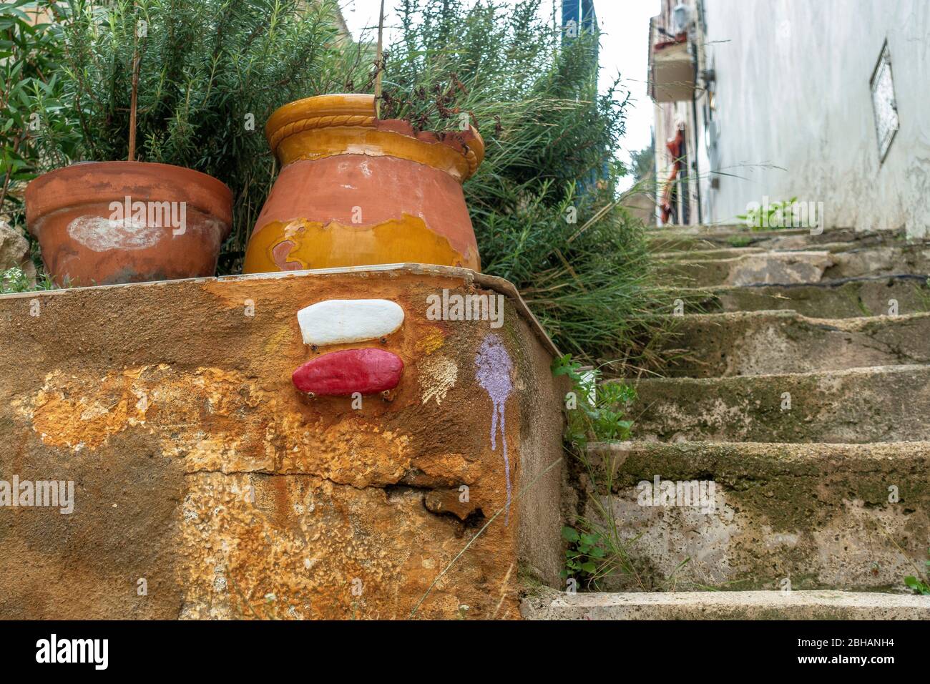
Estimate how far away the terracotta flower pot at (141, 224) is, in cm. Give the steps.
Edges: (26, 226), (232, 211)
Physical size ≈ 39.9 cm
Size in pixels = √((232 - 26)² + (226 - 211)²) = 207 px
Focal length ≈ 880 px
Distance from the camera = focal length · physical size / size in pixels = 880 · 39.9 / 207 = 169.6 cm
